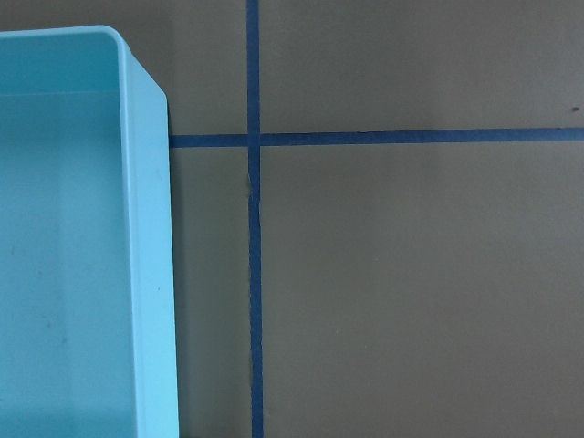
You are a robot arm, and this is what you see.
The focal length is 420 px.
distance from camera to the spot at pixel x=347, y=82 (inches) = 13.7
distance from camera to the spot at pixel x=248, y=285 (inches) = 14.1
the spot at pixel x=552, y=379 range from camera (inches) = 13.9
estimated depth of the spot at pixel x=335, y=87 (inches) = 13.7
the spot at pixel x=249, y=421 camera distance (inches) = 14.3
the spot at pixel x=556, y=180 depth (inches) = 13.6
